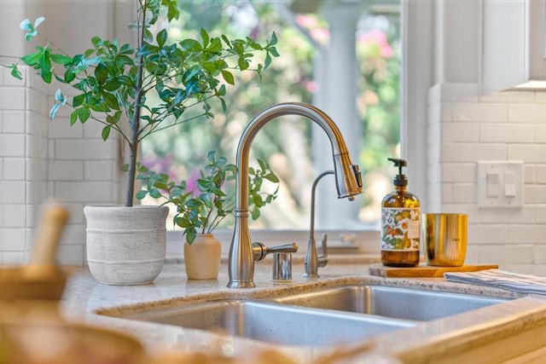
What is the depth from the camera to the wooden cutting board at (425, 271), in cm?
182.7
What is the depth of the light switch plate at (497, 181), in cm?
222.5
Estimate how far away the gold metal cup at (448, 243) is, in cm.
189.1
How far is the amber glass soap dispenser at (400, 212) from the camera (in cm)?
187.0
